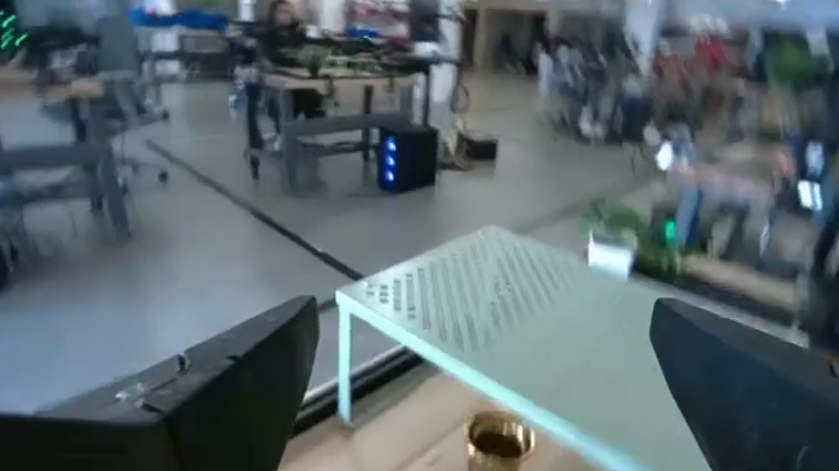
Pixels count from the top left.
The gold holder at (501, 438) is located 158 millimetres from the end effector's fingertips.
